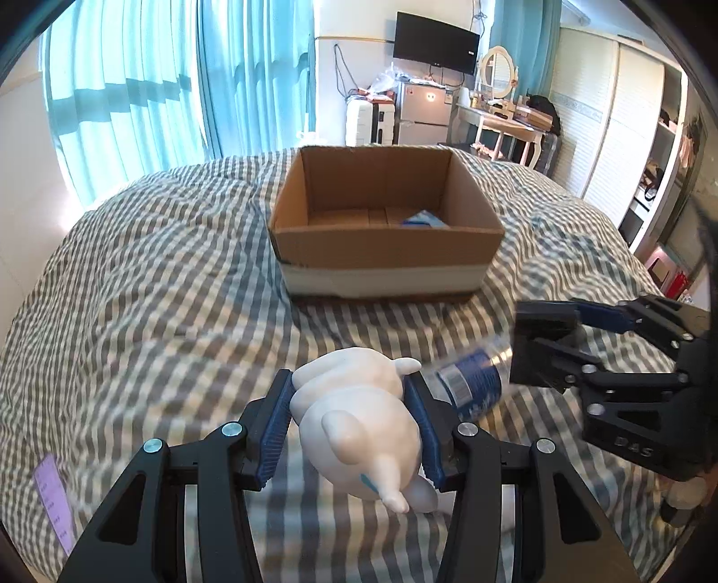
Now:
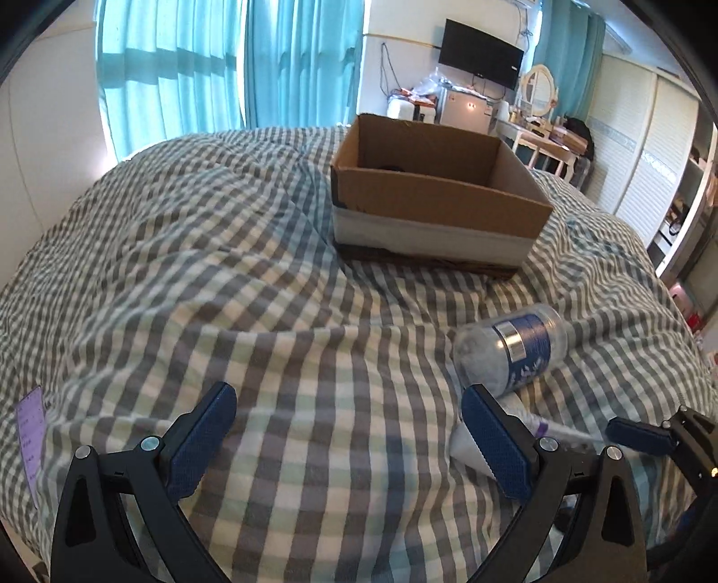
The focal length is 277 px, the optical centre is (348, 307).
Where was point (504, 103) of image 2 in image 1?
[463, 90]
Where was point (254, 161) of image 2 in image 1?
[206, 208]
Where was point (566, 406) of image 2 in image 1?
[526, 431]
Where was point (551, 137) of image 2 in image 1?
[515, 117]
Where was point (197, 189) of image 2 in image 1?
[151, 261]
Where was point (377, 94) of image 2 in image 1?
[335, 97]
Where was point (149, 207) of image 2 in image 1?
[112, 281]
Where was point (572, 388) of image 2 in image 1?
[532, 413]
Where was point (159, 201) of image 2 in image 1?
[120, 274]
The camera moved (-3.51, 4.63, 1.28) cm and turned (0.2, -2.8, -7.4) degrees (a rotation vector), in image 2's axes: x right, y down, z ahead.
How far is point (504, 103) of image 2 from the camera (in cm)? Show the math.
Same point in image 1: (463, 90)
Lens distortion: too large to triangulate
Depth ≈ 151.0 cm
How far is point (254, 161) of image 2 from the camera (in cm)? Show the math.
Same point in image 1: (206, 208)
Lens distortion: too large to triangulate
Depth ≈ 36.3 cm
